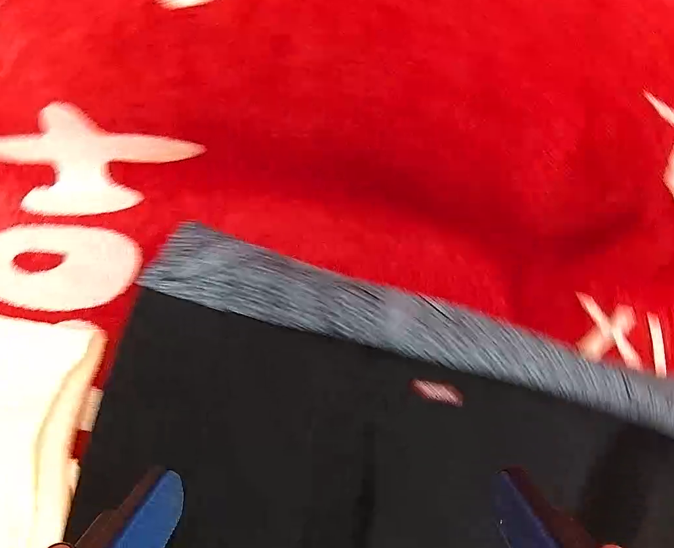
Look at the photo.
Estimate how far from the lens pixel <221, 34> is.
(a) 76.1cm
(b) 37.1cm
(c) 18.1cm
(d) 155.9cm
(c) 18.1cm
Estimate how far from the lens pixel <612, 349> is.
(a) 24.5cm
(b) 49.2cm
(a) 24.5cm
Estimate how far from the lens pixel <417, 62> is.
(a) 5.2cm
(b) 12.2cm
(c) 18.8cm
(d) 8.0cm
(c) 18.8cm
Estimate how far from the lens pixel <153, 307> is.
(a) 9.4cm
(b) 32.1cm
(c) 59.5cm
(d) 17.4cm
(d) 17.4cm
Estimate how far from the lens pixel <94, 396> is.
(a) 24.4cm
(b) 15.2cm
(b) 15.2cm
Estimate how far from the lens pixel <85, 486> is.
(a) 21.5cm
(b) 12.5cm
(b) 12.5cm
